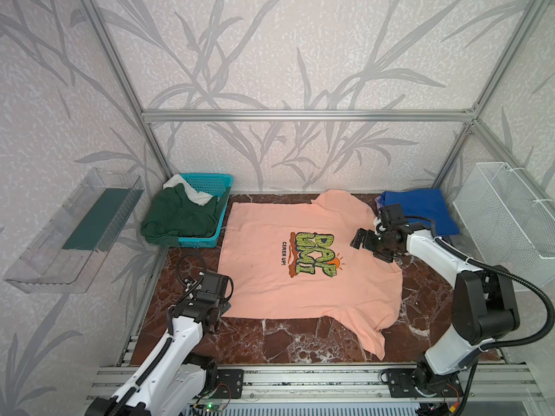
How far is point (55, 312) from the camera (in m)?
0.64
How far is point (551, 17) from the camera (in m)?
0.71
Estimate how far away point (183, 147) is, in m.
1.09
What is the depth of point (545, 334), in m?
0.44
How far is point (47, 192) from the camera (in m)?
0.62
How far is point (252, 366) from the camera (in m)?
0.79
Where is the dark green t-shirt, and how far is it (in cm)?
(169, 216), 105.8 cm
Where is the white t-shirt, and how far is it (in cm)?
(201, 198), 121.0 cm
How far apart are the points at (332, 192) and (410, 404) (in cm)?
82.4
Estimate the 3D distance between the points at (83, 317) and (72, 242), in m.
0.22
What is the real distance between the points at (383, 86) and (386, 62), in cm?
7.5
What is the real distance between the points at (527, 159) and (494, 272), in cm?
52.0
